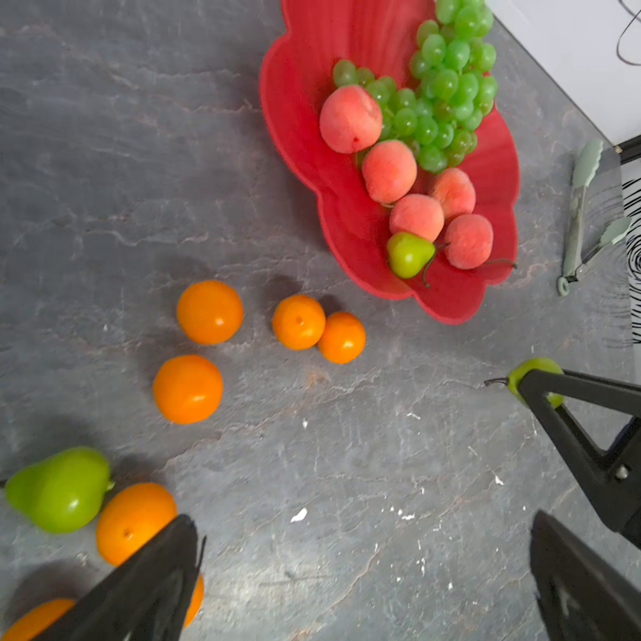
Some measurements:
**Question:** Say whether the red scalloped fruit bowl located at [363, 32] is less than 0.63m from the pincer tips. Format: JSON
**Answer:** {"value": true}

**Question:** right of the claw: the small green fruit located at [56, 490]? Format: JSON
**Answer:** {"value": false}

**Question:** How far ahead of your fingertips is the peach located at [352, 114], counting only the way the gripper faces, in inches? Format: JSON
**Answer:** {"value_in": 8.3}

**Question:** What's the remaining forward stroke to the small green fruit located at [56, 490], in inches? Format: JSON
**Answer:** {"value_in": 1.5}

